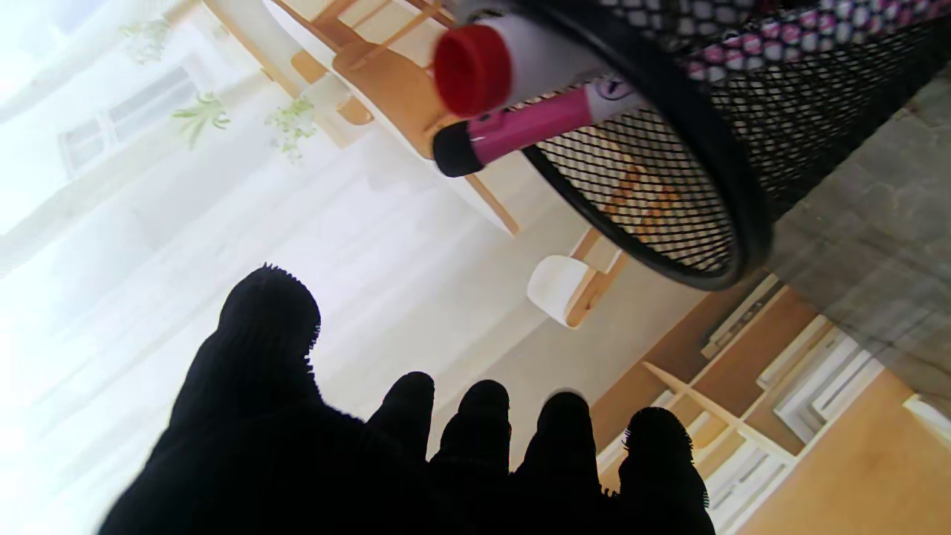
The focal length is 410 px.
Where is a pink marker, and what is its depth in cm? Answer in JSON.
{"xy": [473, 142], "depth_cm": 12.3}
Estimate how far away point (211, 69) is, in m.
0.438
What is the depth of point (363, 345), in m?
0.305
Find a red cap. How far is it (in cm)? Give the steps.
Pixel: (470, 62)
Edges: (435, 78), (511, 61)
Apparent span = √((511 - 435)² + (78 - 61)²) = 78 px
Physical span ≈ 1.3 cm
Distance from the camera = focal length · physical span / apparent span = 410 · 1.3 / 78 = 6.8 cm
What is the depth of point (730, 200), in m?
0.063
